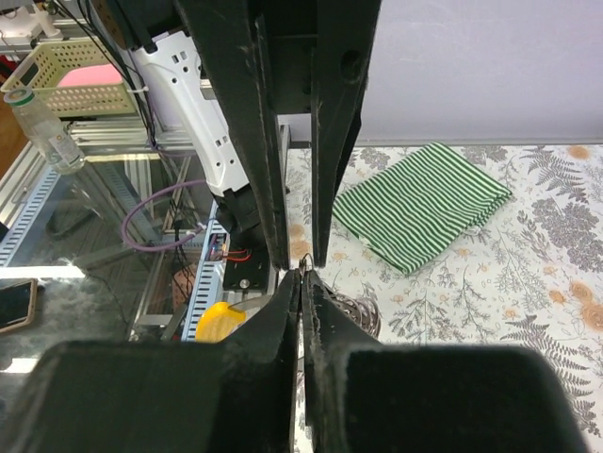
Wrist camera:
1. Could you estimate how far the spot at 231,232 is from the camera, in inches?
roughly 21.3 in
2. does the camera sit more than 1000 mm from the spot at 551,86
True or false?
false
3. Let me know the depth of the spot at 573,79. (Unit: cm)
roughly 69.8 cm
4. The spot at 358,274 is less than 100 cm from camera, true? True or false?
true
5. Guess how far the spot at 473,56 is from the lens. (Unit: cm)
roughly 66.8 cm
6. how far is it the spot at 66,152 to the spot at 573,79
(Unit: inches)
roughly 39.3 in
